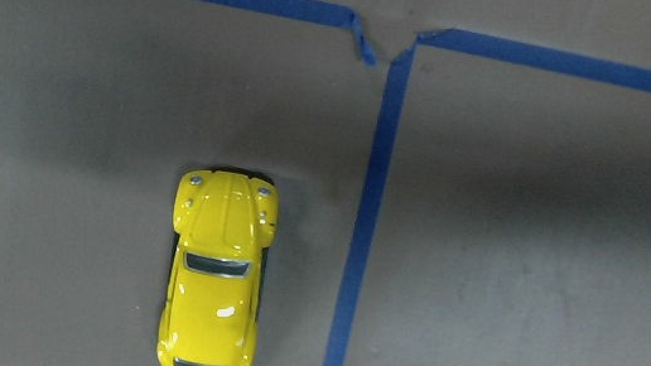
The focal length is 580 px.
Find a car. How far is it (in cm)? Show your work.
Position in the image: (226, 207)
Edges: (169, 273), (261, 284)
Apparent size = √((261 − 169)² + (284 − 273)²) = 93 px
Real size ≈ 4.3 cm
Depth = focal length × real size ÷ apparent size = 580 × 4.3 ÷ 93 = 26.8 cm
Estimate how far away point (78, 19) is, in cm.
26.8
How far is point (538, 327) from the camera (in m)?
0.297
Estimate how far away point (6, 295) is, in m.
0.295
